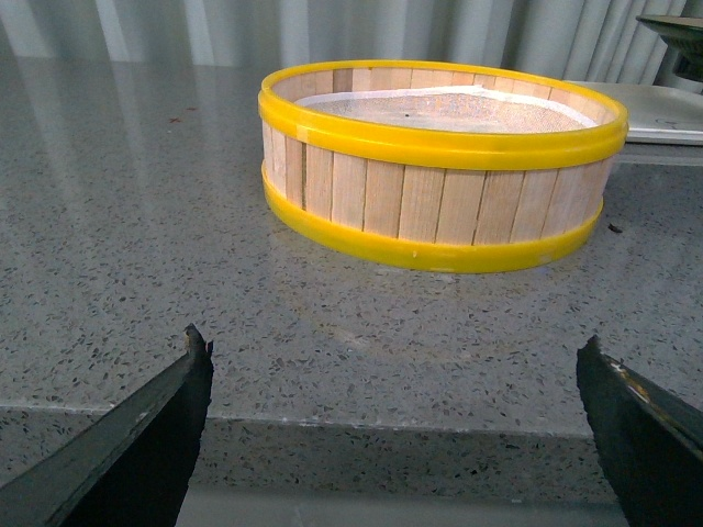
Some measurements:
Depth reading at the surface at (614, 223)? Reply in plain English.
=> About 274 mm from the camera.
how far away is the surface at (60, 478) from the camera in this shot
Reply in plain English.
=> 61 mm from the camera.
Let me know the depth of the surface at (278, 436). Reply in plain English.
=> Roughly 141 mm.
